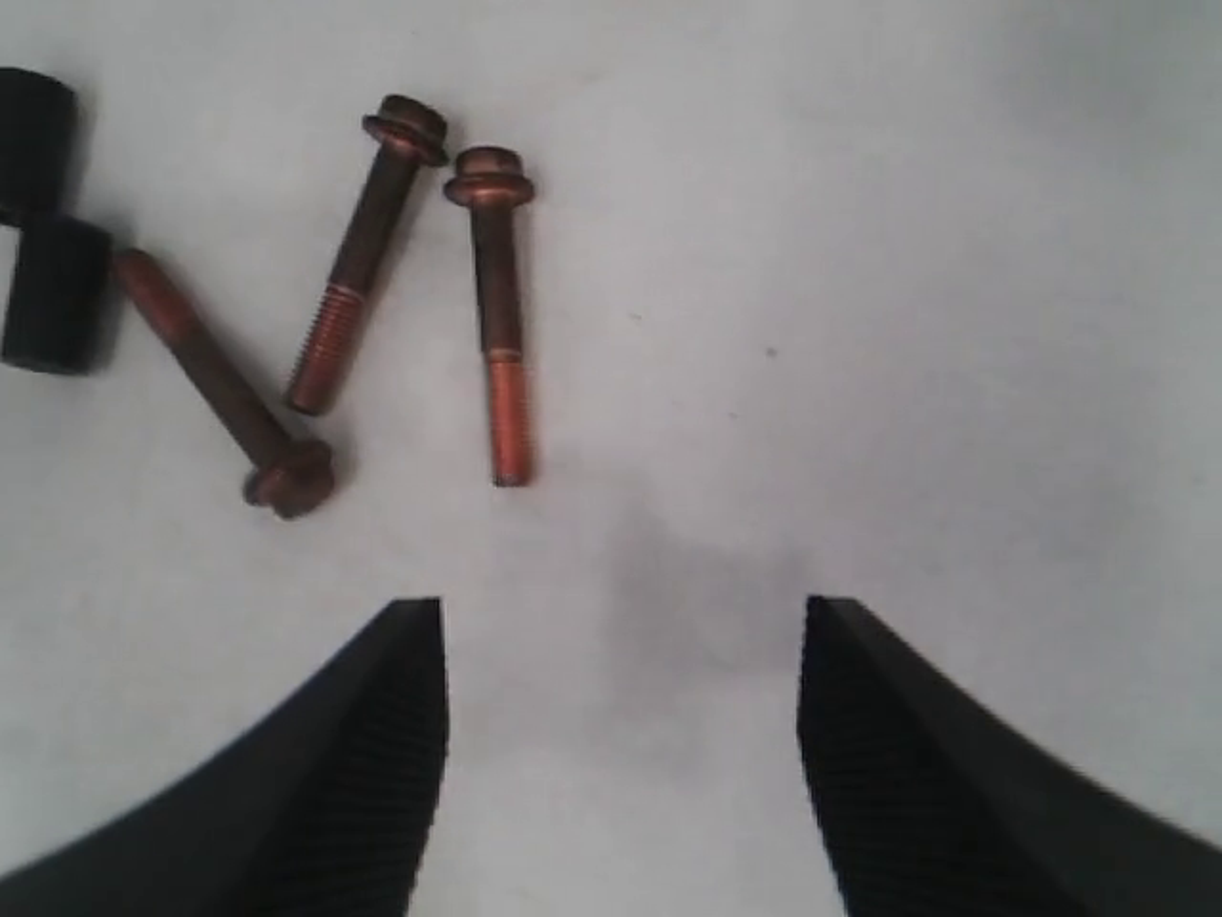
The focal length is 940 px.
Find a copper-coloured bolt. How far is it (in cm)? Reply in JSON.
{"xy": [409, 132], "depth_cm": 20.9}
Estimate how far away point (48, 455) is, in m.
0.21
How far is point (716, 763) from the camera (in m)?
0.20
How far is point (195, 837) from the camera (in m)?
0.07
